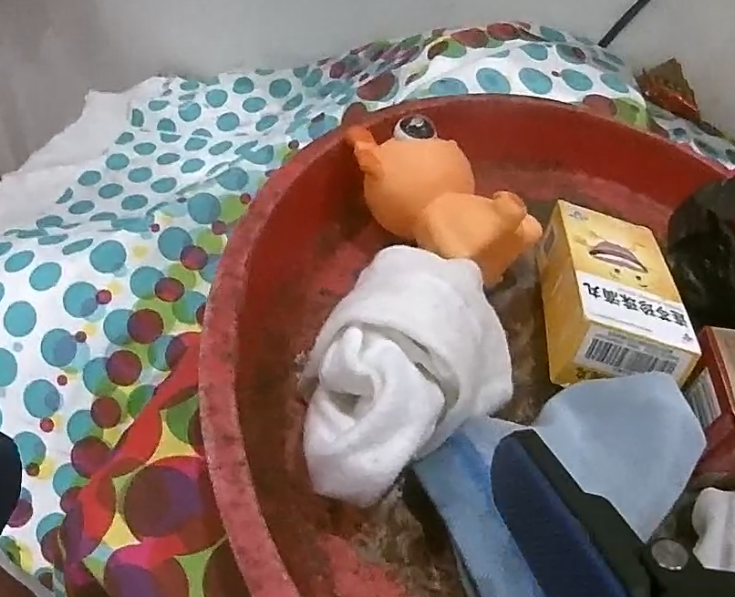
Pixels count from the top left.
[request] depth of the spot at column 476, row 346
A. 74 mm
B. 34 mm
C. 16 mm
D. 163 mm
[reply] D
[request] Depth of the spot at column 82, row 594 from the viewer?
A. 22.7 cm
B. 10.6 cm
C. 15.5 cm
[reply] C
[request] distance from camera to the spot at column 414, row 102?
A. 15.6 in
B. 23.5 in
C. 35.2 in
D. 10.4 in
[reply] D
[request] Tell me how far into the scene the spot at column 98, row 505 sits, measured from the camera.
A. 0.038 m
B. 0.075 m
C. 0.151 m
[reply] C
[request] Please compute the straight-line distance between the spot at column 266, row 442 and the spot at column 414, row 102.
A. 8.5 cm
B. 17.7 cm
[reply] B
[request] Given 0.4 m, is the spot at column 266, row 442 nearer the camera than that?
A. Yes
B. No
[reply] A
